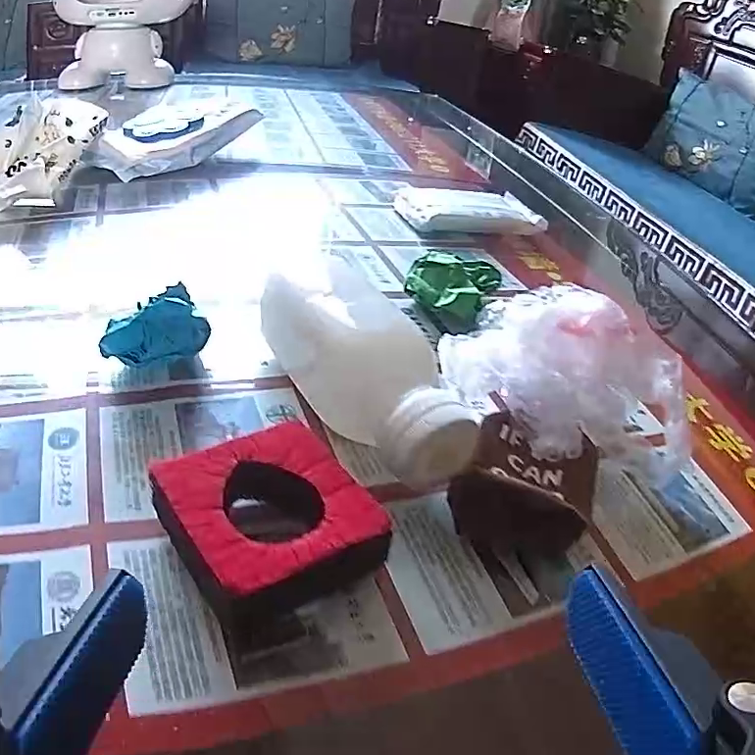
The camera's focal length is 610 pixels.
Turn this picture upside down. Is the brown wrapper located at column 523, row 486 then on the left or right of the teal paper wad located at column 155, row 339? Format: JSON
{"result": "left"}
If this photo were flipped vertically, top to bottom, would the teal paper wad located at column 155, row 339 be on the right or left side of the green paper wad located at column 454, row 285? Format: JSON
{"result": "left"}
Would a gripper nudging the brown wrapper located at column 523, row 486 straight to the image's vertical midline push it left or right? Format: JSON
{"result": "left"}
Moving at the same steady speed straight from the camera, which could the gripper reach last, the green paper wad located at column 454, row 285 or the brown wrapper located at column 523, row 486? Format: JSON
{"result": "the green paper wad"}
Scanning the photo bottom row first and moving up, which gets encountered earlier, the teal paper wad located at column 155, row 339 or the brown wrapper located at column 523, row 486? Format: JSON
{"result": "the brown wrapper"}
If the brown wrapper located at column 523, row 486 were moved to exactly where the green paper wad located at column 454, row 285 is, would it look bigger in the photo? Format: JSON
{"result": "no"}
